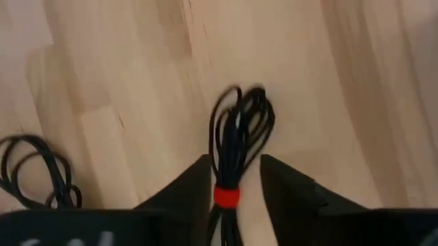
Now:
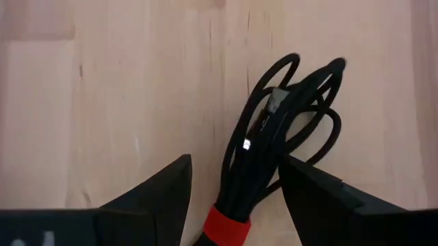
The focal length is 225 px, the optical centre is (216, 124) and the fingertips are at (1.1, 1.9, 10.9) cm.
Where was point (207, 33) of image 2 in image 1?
[186, 76]
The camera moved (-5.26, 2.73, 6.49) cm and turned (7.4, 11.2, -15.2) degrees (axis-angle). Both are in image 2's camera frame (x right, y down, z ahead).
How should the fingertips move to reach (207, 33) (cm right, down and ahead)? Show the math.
Match in image 1: (186, 76)
Lens distortion: small
With the camera's turn undone = (186, 76) rotated by (-7.4, -11.2, 15.2) degrees = (151, 92)
Shift in y = 92 − 33 = 59 px
Pixels from centre = 92 − 124 = -32 px
Depth = (focal length × move down − pixels from centre × move ahead) / shift = (225 × 2.73 − (-32) × 6.49) / 59 = (614.25 − (-207.68)) / 59 = 821.93 / 59 = 13.9 cm
Right of the camera = (x − centre x) × depth / focal length = (207 − 216) × 13.9 / 225 = -0.6 cm
Down from the camera = (y − centre y) × depth / focal length = (33 − 124) × 13.9 / 225 = -5.6 cm
From the fingertips = (right, down, depth) − fingertips = (-0.6, -5.6, 13.9) − (1.1, 1.9, 10.9) = (-1.7, -7.5, 3.0) cm
Between the fingers? no
